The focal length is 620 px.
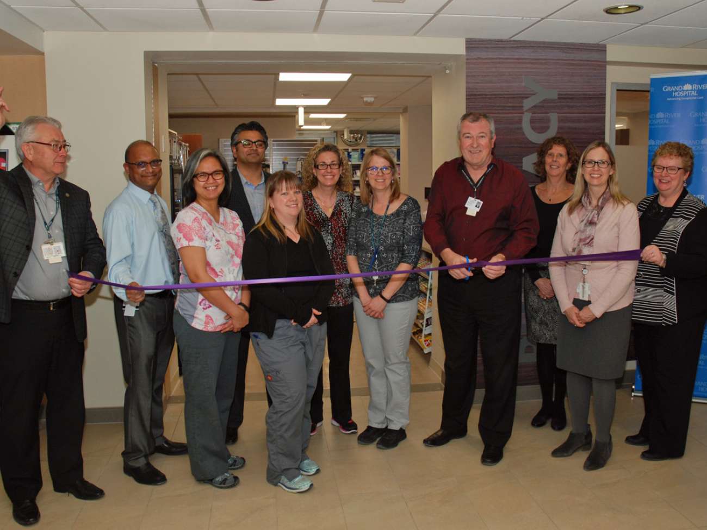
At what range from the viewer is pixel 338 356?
376 cm

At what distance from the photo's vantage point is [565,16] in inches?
152

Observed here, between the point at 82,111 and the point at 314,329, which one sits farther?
the point at 82,111

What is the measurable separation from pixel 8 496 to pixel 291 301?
1625 millimetres

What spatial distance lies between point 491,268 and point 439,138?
2085 millimetres

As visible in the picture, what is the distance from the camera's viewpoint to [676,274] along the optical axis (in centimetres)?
325

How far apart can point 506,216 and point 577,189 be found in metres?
0.41

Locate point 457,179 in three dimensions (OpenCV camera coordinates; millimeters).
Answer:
(586, -481, 3477)

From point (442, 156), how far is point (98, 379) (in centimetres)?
306

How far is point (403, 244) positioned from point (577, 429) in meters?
1.47

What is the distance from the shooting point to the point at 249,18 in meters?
3.82

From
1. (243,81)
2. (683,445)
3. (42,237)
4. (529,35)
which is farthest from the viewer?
(243,81)

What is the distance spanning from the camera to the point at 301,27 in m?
4.09

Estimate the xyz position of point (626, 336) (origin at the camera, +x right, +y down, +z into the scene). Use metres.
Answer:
(1.44, 0.38, 3.25)

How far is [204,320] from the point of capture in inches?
117

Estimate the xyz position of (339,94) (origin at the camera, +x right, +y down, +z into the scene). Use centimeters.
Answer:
(-19, -226, 819)

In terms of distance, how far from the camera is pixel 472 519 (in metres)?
2.88

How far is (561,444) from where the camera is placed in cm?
363

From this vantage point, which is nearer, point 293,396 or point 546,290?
point 293,396

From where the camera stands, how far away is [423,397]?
4652mm

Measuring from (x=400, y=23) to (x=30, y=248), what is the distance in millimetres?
2589

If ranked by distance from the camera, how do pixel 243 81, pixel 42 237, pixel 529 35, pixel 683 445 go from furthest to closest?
pixel 243 81 > pixel 529 35 > pixel 683 445 > pixel 42 237
